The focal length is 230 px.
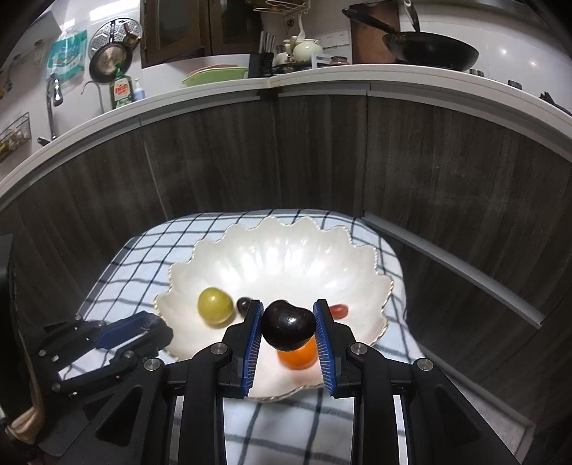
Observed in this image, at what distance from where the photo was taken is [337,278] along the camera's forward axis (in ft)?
1.011

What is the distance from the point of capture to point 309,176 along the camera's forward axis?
71.5 cm

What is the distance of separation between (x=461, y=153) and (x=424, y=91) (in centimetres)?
14.2

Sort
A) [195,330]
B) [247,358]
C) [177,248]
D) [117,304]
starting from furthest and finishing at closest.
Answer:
[177,248] → [117,304] → [195,330] → [247,358]

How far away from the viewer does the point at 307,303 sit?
0.971 feet

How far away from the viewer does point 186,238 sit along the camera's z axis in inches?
18.11

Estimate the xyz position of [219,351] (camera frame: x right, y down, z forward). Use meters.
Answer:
(-0.025, 0.044, 0.074)

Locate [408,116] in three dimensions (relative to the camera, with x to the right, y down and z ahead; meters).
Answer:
(0.252, -0.244, 0.375)

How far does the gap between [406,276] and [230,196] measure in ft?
2.014

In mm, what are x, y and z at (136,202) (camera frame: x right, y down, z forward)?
(-440, -95, 561)

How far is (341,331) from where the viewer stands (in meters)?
0.088

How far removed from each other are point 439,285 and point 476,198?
0.241 metres

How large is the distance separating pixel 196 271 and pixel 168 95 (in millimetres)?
500

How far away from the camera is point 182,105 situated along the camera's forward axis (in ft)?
1.734

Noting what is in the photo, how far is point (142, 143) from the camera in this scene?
50.4 centimetres

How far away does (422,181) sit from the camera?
415 millimetres

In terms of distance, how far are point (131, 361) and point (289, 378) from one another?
0.159 meters

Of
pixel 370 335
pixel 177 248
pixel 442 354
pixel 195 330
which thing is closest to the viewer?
pixel 370 335

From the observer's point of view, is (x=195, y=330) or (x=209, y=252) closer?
(x=195, y=330)

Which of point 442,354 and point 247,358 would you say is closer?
point 247,358

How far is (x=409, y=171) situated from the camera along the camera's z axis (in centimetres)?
43.2

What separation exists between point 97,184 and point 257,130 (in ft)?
1.782

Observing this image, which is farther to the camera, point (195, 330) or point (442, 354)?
point (442, 354)
